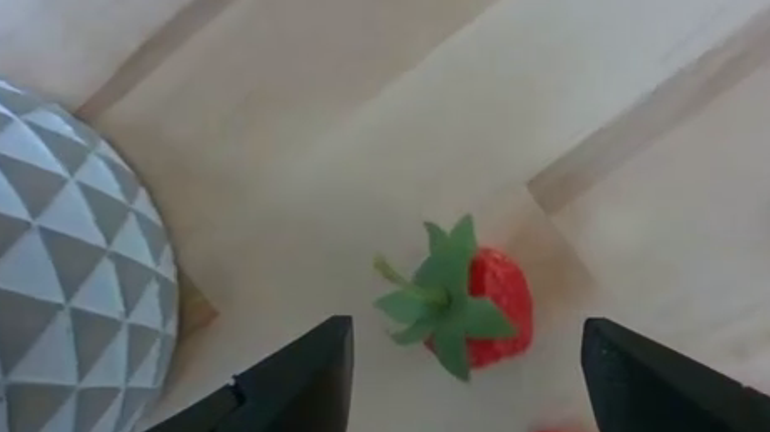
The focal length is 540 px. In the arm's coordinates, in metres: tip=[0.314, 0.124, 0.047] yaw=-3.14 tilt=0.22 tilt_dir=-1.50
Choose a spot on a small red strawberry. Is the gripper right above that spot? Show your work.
Small red strawberry: at (466, 311)
Spot straight below the gripper: (461, 298)
Gap right in the image ~ 0.002 m
Gap up in the image ~ -0.004 m
Image right, in the arm's axes = (cos(yaw), sin(yaw)) = (cos(-3.14), sin(-3.14)) = (-1.000, -0.002)
Image up, in the arm's axes = (-sin(yaw), cos(yaw)) = (0.002, -1.000)
Move = gap right * image right + gap up * image up = 0.002 * (-1.000, -0.002) + (-0.004) * (0.002, -1.000) = (-0.002, 0.004) m
Target = tip + move = (0.314, 0.124) + (-0.002, 0.004) = (0.312, 0.128) m
Length of the move = sqrt((-0.002)**2 + 0.004**2) = 0.004 m
Lined up (within 0.02 m)? 0.004 < 0.02, so yes
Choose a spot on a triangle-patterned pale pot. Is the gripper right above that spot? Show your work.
Triangle-patterned pale pot: at (7, 257)
Spot straight below the gripper: (461, 298)
Gap right in the image ~ -0.094 m
Gap up in the image ~ 0.016 m
Image right, in the arm's axes = (cos(yaw), sin(yaw)) = (cos(-3.14), sin(-3.14)) = (-1.000, -0.002)
Image up, in the arm's axes = (-sin(yaw), cos(yaw)) = (0.002, -1.000)
Move = gap right * image right + gap up * image up = -0.094 * (-1.000, -0.002) + 0.016 * (0.002, -1.000) = (0.094, -0.016) m
Target = tip + move = (0.314, 0.124) + (0.094, -0.016) = (0.408, 0.108) m
Length of the move = sqrt(0.094**2 + (-0.016)**2) = 0.095 m
Lined up (within 0.02 m)? 0.095 >= 0.02, so no
